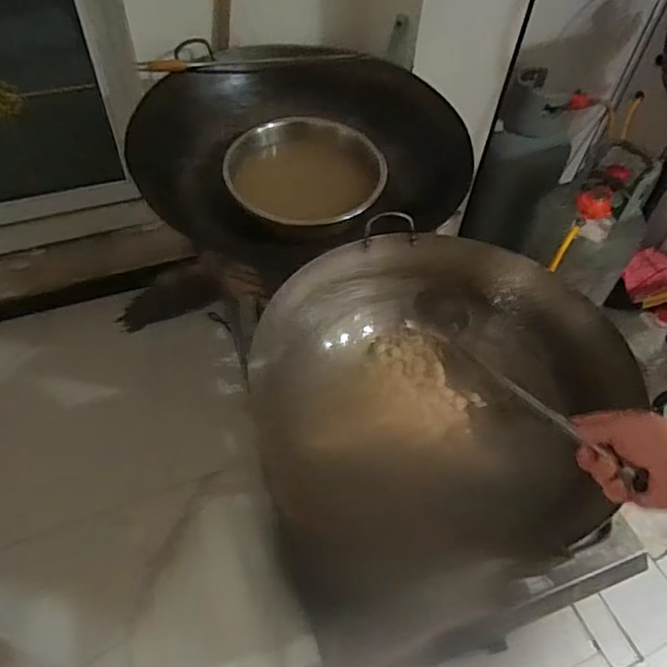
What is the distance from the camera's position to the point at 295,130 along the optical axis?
1.317 meters

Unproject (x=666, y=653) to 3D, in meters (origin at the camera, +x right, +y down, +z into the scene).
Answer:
(0.858, 0.825, 1.416)

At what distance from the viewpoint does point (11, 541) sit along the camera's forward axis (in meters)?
1.393

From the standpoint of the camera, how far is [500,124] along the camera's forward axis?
1799 mm

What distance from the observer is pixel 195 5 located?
4.428ft

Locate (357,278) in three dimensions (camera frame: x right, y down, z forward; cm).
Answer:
(4.6, -10.3, 102.8)

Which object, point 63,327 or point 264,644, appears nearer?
point 264,644

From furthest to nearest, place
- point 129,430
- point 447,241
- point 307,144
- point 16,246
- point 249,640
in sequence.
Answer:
1. point 129,430
2. point 16,246
3. point 249,640
4. point 307,144
5. point 447,241

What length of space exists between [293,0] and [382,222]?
0.806 metres

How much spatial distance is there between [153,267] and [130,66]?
0.695 m

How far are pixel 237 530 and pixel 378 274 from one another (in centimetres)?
95.7

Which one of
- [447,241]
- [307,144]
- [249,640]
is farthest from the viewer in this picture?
[249,640]

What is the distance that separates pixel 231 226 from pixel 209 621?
3.407 feet

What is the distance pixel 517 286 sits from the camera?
1001 millimetres

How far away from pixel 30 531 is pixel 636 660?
1598 mm

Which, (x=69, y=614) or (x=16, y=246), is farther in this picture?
(x=16, y=246)

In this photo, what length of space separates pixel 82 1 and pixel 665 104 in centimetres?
198.2

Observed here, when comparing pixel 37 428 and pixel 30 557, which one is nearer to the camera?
pixel 30 557

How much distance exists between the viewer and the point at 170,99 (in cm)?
126.1

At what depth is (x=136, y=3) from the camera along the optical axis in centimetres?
128.5

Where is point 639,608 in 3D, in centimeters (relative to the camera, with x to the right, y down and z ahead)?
(80.8, 72.5, 145.0)

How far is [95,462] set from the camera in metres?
1.927

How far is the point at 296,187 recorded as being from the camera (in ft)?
4.421
